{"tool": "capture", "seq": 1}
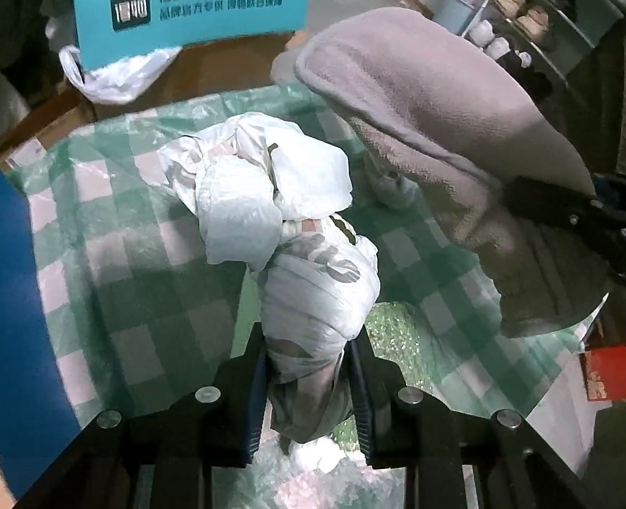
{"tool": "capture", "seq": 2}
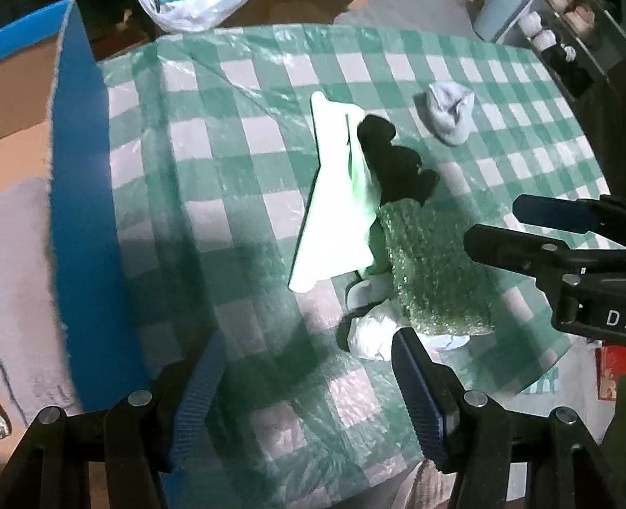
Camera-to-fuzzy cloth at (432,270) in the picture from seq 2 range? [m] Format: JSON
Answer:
{"result_m": 0.20}
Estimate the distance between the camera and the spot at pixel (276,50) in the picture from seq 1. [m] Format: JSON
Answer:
{"result_m": 0.50}
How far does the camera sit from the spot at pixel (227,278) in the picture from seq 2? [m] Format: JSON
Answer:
{"result_m": 0.20}
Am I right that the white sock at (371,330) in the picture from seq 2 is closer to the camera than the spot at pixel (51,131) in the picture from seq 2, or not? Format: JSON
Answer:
{"result": false}
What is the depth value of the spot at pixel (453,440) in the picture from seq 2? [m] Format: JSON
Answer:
{"result_m": 0.07}
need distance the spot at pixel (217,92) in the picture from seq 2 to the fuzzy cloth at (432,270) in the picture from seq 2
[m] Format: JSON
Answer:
{"result_m": 0.21}
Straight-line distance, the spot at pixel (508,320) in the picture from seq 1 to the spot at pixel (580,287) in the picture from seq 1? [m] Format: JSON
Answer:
{"result_m": 0.04}
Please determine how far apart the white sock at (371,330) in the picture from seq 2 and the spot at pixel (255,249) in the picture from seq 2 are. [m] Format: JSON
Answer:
{"result_m": 0.09}
